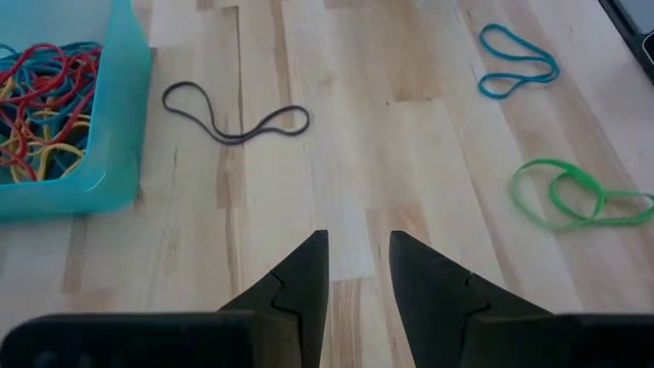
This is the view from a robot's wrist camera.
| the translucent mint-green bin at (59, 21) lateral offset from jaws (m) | 0.251 to the left |
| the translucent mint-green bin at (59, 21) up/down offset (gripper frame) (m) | 0.094 up |
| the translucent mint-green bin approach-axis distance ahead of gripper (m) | 0.226 |
